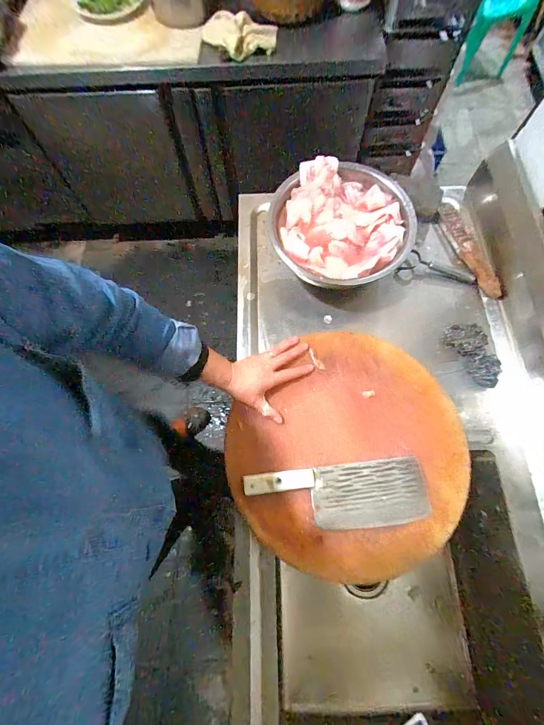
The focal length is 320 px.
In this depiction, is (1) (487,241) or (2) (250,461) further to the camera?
(1) (487,241)

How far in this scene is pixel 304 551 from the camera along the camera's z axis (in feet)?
1.631

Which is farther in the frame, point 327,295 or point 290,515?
point 327,295

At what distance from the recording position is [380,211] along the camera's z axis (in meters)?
0.648

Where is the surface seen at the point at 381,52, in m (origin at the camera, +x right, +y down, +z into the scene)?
(0.389, -1.101, 1.122)

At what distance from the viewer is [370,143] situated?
1384 millimetres

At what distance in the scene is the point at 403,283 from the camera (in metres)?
0.700

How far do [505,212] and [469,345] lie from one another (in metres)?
0.302

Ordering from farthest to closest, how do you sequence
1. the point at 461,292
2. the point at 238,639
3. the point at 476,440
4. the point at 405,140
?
the point at 405,140 → the point at 461,292 → the point at 476,440 → the point at 238,639

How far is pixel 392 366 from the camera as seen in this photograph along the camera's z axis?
592 mm

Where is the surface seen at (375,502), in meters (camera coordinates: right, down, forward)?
(0.168, 0.227, 0.513)

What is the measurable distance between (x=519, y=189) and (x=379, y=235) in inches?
11.66

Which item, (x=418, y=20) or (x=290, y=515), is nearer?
(x=290, y=515)

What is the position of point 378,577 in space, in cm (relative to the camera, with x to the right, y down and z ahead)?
(16.3, 33.0, 48.4)

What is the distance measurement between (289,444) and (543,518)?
467 mm

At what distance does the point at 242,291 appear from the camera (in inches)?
26.48

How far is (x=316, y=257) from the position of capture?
643 millimetres

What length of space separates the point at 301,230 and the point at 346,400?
0.370 meters

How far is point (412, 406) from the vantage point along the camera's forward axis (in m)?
0.573

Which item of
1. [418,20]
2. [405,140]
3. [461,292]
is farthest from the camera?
[405,140]

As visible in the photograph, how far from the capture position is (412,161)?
144.5cm

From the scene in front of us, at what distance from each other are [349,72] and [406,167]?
0.514 meters

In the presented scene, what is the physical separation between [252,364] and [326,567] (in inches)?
13.58
